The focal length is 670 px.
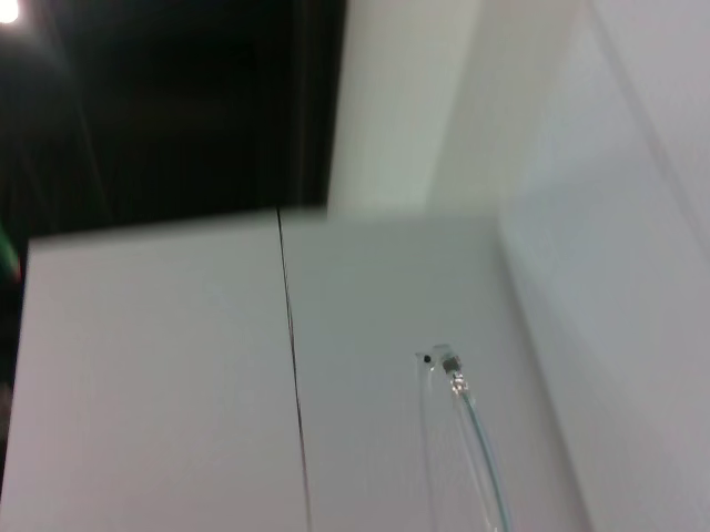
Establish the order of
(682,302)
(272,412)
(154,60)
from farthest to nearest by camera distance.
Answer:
(154,60) → (272,412) → (682,302)

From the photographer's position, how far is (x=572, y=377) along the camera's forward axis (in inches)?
35.19

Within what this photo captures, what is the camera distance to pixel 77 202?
3.108 metres

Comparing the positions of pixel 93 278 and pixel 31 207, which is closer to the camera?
pixel 93 278

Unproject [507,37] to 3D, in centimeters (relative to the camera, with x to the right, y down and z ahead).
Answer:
(21.3, -33.9, 99.5)

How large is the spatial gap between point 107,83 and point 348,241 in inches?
78.78

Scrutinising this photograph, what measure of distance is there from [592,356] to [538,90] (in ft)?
1.194

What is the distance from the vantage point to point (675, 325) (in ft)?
2.229

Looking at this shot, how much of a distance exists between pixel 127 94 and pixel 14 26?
449mm

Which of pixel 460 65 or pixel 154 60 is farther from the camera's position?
pixel 154 60

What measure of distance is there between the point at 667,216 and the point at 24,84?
2.647m

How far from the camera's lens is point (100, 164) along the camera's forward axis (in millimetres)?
2951

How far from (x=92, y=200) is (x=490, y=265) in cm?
250.8

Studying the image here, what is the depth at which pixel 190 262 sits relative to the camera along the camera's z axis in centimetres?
105.4

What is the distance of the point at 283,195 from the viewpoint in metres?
3.097

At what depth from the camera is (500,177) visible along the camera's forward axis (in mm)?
1057

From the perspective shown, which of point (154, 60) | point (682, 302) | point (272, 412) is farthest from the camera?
point (154, 60)

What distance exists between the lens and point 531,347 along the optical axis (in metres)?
0.997

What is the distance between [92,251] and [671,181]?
832mm

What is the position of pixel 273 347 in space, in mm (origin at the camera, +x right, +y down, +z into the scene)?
(-129, 116, 974)

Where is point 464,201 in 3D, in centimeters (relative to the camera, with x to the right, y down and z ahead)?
(18.3, -12.0, 120.6)

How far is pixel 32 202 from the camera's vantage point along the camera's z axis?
3.108m

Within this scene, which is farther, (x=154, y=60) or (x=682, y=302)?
(x=154, y=60)
